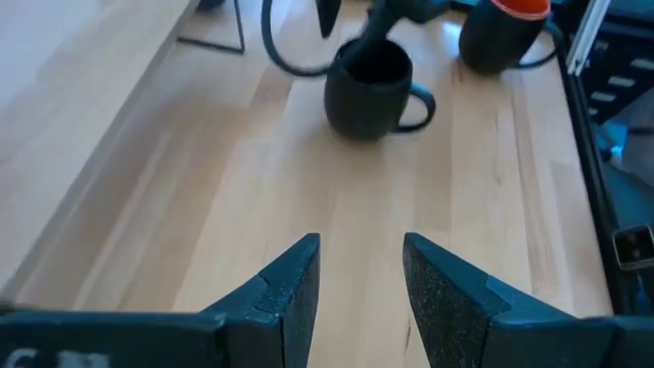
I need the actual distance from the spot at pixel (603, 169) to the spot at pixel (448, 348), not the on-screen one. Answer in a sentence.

The 3D distance between the spot at pixel (603, 169) and the spot at pixel (448, 348) comes to 0.532 m.

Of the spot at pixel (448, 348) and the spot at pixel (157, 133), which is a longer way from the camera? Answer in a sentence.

Comparing how far the spot at pixel (448, 348) and the spot at pixel (157, 133) are from the camera, the farther is the spot at pixel (157, 133).

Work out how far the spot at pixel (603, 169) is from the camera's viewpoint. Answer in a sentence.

Relative to the camera, the spot at pixel (603, 169) sits at a depth of 0.462 m.

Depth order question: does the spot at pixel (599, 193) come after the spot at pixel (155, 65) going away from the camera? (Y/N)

Y

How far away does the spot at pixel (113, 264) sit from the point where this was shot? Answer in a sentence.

The distance between the lens and the spot at pixel (113, 264) is 0.344 m.

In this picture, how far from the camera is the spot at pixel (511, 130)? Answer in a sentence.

By my estimate, the spot at pixel (511, 130) is 0.482 m from the camera.

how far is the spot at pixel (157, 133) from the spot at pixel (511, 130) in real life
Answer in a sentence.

The Euclidean distance from the spot at pixel (511, 130) to the spot at pixel (157, 133) measures 0.492 m.

